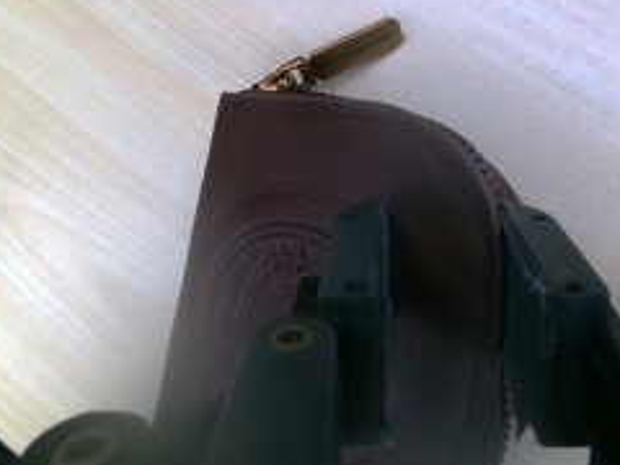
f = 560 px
- Which of these two is further from the camera: the point at column 21, row 192, the point at column 455, row 440?
- the point at column 21, row 192
- Answer this for the image: the point at column 484, row 179 closer to the camera than the point at column 231, row 179?
- yes
- Estimate the distance that separates the point at column 437, row 153 and the point at column 484, row 179.
- 0.9 cm
- How much distance separates the camera from the pouch at column 267, row 202?
- 11.2 cm
- The point at column 437, row 153 and the point at column 99, row 262: which one is nearer to the camera?
- the point at column 437, row 153
- Distance of the point at column 313, row 288 from the lens?
- 9.3 cm
